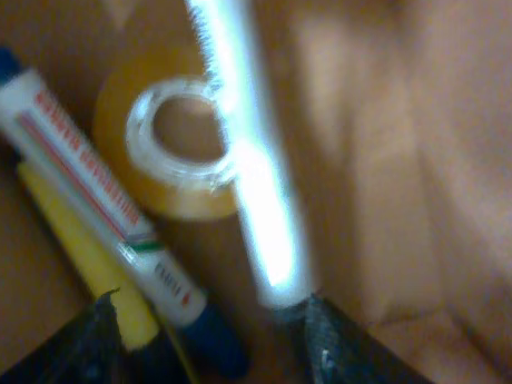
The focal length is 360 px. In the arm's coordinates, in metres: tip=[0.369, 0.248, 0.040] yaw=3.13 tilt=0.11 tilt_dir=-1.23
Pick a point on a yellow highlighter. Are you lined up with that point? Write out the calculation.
Yellow highlighter: at (155, 360)
Going straight down, the gripper lands at: (219, 235)
Gap right in the picture ≈ -0.023 m
Gap up in the picture ≈ -0.040 m
Picture right, in the arm's axes = (cos(yaw), sin(yaw)) = (cos(3.13), sin(3.13)) = (-1.000, 0.012)
Picture up, in the arm's axes = (-sin(yaw), cos(yaw)) = (-0.012, -1.000)
Move = gap right × picture right + gap up × picture up = -0.023 × (-1.000, 0.012) + (-0.040) × (-0.012, -1.000) = (0.023, 0.040) m
New position = tip + move = (0.369, 0.248) + (0.023, 0.040) = (0.392, 0.288) m
Distance to move = √(0.023² + 0.040²) = 0.046 m
Lined up (within 0.02 m)? 0.046 ≥ 0.02, so no
